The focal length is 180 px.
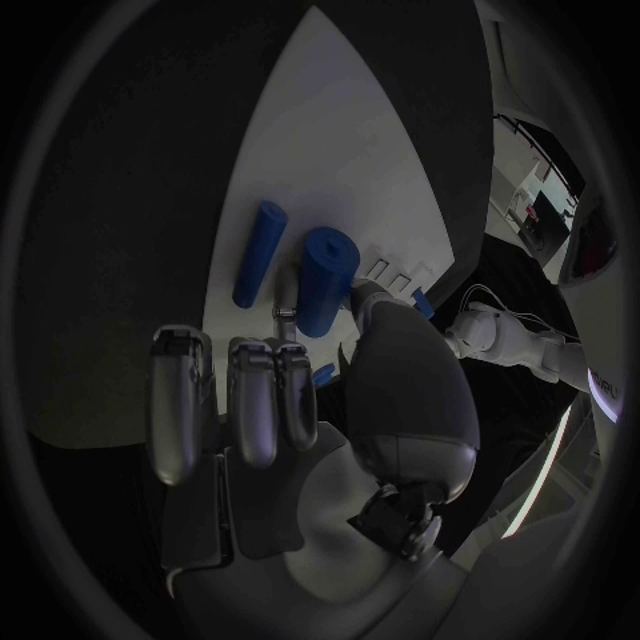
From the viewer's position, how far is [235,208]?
0.232 ft

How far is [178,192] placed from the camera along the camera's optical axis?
5.6 cm

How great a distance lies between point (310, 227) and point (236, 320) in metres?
0.07

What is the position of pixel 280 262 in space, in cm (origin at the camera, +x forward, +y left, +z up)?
(10.7, 2.1, 2.8)

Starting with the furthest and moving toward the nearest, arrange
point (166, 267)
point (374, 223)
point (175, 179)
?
1. point (374, 223)
2. point (166, 267)
3. point (175, 179)

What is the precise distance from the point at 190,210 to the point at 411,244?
0.590 feet

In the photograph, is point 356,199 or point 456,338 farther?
point 456,338

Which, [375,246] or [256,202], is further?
[375,246]

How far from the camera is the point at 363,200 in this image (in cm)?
9.9

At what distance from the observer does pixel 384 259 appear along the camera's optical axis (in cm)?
15.3

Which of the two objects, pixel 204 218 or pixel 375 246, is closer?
pixel 204 218

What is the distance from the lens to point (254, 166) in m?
0.06

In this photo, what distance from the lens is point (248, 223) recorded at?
0.08 metres

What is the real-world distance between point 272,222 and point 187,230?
0.04 metres

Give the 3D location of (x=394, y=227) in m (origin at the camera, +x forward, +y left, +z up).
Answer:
(0.128, -0.063, 0.058)

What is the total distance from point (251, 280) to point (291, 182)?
4.3cm

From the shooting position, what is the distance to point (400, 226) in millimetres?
130

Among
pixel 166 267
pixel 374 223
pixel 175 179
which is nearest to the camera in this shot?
pixel 175 179

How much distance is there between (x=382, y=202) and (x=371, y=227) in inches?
0.67

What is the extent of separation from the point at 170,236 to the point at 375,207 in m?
0.12

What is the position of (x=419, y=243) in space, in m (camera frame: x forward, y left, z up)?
(0.163, -0.110, 0.063)

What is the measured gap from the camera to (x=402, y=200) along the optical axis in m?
0.11

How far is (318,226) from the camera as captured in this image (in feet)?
0.33
